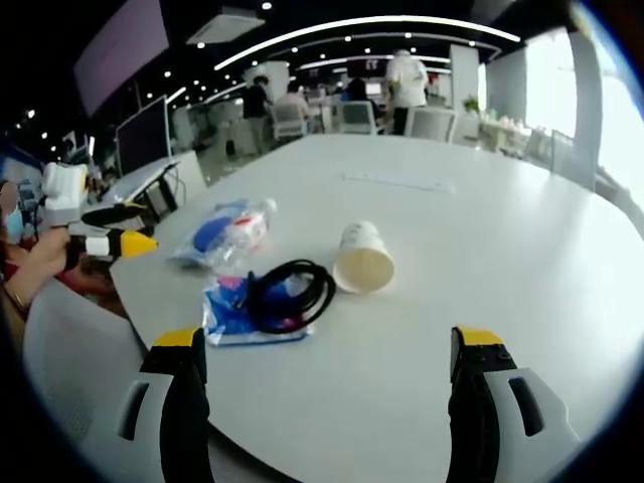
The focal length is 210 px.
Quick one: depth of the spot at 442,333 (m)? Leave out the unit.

0.193

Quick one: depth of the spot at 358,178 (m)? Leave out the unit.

0.533

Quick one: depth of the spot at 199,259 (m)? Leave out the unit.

0.300

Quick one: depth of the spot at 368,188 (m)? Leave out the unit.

0.483

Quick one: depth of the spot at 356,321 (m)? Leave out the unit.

0.226

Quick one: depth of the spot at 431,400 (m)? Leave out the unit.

0.138

